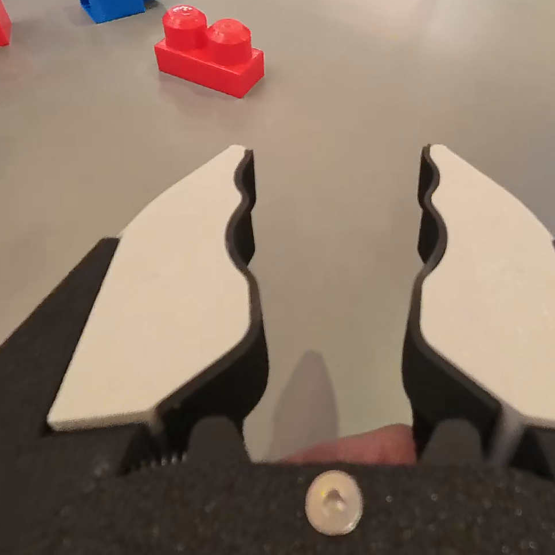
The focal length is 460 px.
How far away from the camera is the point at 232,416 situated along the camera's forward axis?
0.267 feet

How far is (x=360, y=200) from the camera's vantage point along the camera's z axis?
0.795ft

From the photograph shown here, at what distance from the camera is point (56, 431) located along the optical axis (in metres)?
0.07

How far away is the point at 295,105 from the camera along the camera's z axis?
0.28m

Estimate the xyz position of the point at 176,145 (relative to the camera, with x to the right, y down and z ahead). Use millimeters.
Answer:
(-56, -80, 265)

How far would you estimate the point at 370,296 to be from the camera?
8.43 inches

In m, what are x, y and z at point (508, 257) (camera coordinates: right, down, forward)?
(0.044, -0.005, 0.083)

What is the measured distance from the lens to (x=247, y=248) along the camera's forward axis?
0.11 meters

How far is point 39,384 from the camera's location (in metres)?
0.07

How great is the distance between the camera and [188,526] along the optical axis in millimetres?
55

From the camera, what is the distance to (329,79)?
0.30 m
